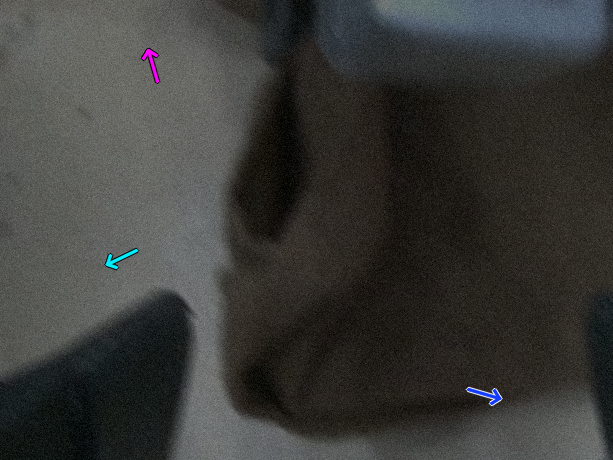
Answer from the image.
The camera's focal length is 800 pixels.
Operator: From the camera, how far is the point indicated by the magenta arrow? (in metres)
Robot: 0.311 m.
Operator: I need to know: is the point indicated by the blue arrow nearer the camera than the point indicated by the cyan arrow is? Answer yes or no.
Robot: Yes.
